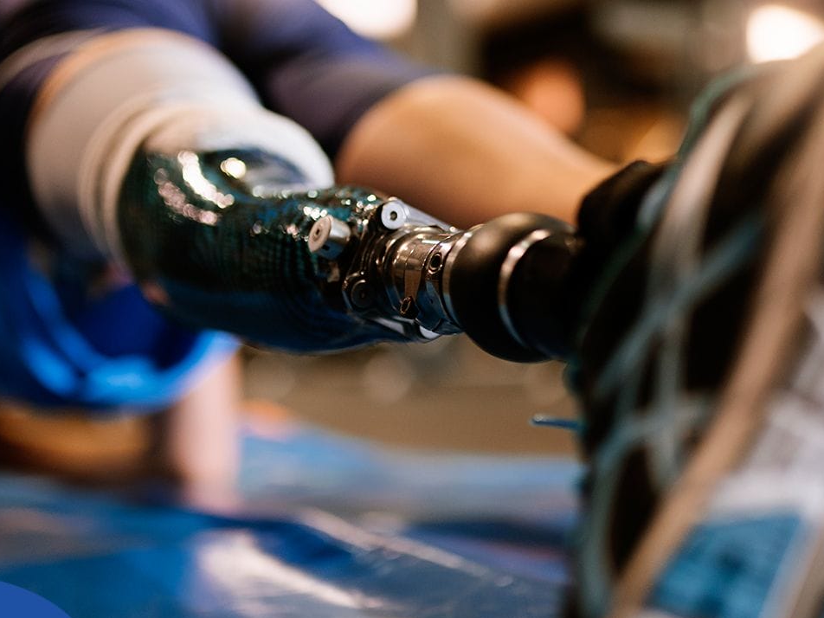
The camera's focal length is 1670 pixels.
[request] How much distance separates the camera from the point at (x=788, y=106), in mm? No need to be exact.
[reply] 586 millimeters
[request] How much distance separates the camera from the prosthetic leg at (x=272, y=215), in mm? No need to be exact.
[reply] 789 millimeters
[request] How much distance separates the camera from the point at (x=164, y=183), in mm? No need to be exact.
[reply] 844 millimeters
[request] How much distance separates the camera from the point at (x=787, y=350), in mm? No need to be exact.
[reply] 574 millimeters
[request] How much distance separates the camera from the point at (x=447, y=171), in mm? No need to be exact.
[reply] 1082 millimeters
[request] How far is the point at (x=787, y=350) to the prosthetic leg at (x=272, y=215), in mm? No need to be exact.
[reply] 296 millimeters
